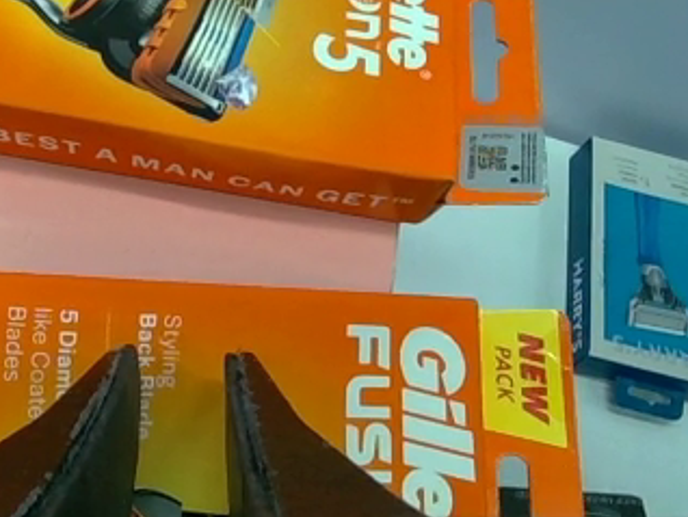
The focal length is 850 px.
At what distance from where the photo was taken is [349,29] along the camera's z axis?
0.709 ft

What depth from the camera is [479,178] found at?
0.21 meters

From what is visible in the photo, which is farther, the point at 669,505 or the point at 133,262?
the point at 669,505

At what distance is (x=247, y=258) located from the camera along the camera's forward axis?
8.31 inches

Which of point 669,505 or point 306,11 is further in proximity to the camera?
point 669,505

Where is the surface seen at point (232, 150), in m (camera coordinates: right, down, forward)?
(-0.026, -0.025, 0.193)

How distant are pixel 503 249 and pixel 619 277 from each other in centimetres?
8.4

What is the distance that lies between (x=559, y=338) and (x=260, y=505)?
0.12 meters

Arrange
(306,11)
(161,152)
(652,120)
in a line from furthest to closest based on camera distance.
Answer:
(652,120)
(306,11)
(161,152)

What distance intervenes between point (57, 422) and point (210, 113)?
0.11m

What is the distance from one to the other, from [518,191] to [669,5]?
1.498ft

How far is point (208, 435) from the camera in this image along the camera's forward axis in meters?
0.16

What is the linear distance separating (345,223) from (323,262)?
0.01m

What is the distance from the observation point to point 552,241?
27.25 inches

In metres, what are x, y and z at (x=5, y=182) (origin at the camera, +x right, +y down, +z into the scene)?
(-0.084, -0.019, 0.202)

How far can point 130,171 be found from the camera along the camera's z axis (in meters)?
0.20

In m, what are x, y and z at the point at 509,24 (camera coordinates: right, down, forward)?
(0.043, -0.062, 0.236)

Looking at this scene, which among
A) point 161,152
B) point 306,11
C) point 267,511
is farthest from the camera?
point 306,11

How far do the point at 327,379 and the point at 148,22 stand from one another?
0.321ft

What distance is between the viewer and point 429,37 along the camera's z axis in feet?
0.72

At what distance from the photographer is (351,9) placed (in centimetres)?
21.9

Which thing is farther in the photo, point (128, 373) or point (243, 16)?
point (243, 16)

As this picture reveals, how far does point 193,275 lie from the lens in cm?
20.5
